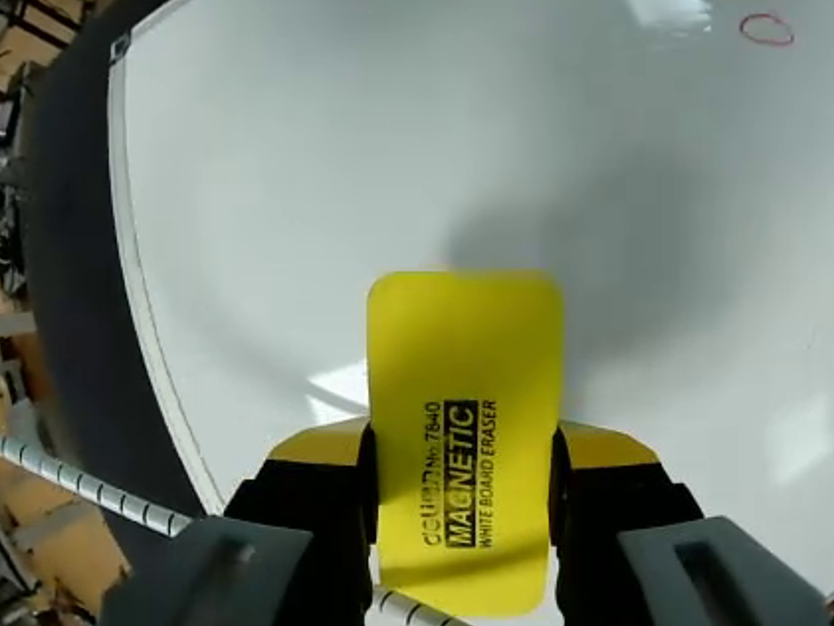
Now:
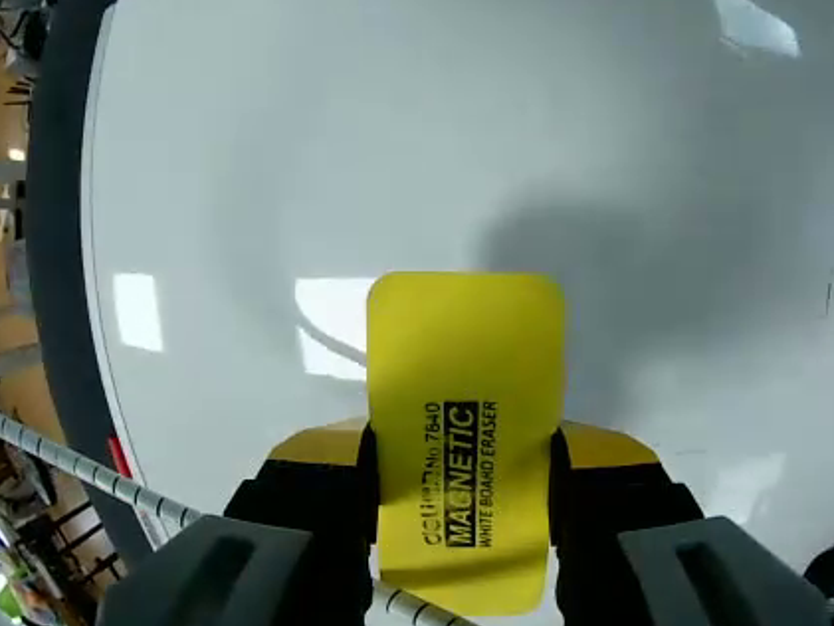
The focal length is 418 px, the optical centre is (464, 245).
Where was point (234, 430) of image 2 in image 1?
hidden
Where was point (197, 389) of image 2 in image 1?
hidden
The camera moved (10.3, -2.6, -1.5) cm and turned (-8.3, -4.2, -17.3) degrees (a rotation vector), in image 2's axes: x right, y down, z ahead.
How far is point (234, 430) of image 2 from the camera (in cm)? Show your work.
Same point in image 1: hidden, so can't triangulate
Depth ≈ 19.1 cm
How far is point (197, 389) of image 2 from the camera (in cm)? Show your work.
Same point in image 1: hidden, so can't triangulate
Depth ≈ 19.4 cm
